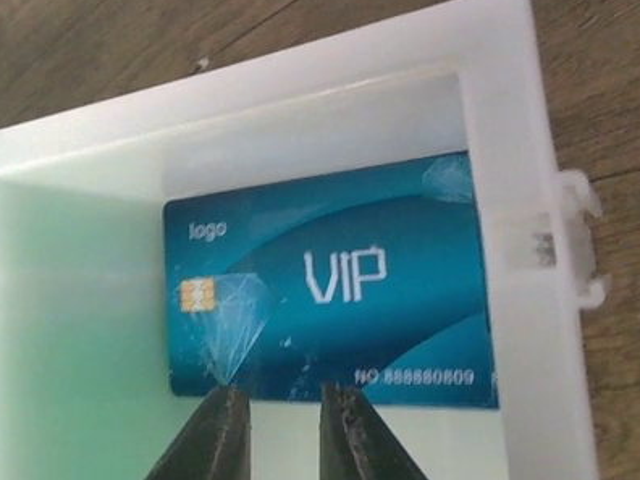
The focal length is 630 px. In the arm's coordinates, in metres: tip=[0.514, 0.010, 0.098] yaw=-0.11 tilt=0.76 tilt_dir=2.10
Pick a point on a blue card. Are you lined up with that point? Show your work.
Blue card: at (345, 278)
Where the gripper would land if lowered vertically: (405, 380)
Offset right in the picture: about -0.014 m
Offset up in the picture: about 0.023 m
Picture right, in the arm's axes = (cos(yaw), sin(yaw)) = (cos(-0.11), sin(-0.11)) = (0.994, -0.110)
Picture up, in the arm's axes = (-sin(yaw), cos(yaw)) = (0.110, 0.994)
Move = offset right * picture right + offset up * picture up = -0.014 * (0.994, -0.110) + 0.023 * (0.110, 0.994) = (-0.011, 0.024) m
Goal = tip + move = (0.514, 0.010) + (-0.011, 0.024) = (0.503, 0.034) m
Length of the move = sqrt((-0.011)^2 + 0.024^2) = 0.026 m
Lined up (within 0.02 m)? 0.026 >= 0.02, so no
